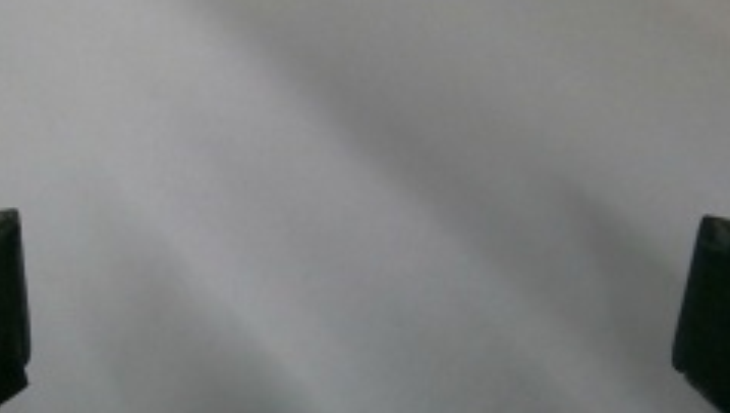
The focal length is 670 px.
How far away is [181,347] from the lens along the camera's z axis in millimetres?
125

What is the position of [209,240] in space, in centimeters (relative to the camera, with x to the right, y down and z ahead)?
(-3.2, 0.7, 13.5)

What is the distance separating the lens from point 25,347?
0.269 ft

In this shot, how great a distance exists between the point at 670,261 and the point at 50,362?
0.401 ft

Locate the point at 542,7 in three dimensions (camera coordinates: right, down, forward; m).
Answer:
(0.043, -0.049, 0.167)

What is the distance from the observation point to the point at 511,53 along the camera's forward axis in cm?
16.0

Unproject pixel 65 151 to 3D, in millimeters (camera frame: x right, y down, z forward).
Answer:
(-68, -12, 143)

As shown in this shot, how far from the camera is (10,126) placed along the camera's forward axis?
0.145 meters

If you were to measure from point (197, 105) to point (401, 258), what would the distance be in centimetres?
5.8

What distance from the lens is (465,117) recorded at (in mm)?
151

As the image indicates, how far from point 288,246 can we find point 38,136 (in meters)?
0.064

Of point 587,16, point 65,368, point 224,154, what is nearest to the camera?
point 65,368

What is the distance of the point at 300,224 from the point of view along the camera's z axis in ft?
0.451

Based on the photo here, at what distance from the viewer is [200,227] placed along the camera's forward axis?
5.35 inches

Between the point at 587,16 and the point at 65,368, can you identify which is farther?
the point at 587,16

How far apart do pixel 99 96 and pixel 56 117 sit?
0.011m

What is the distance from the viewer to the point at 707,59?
0.162 metres

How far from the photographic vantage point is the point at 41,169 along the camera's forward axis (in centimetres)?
14.0

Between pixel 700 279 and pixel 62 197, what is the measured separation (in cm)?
11.8

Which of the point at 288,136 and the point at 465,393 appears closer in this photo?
the point at 465,393

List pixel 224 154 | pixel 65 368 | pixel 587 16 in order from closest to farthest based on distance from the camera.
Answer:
pixel 65 368 < pixel 224 154 < pixel 587 16

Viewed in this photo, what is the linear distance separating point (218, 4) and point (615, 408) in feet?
0.409

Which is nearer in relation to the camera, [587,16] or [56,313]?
[56,313]
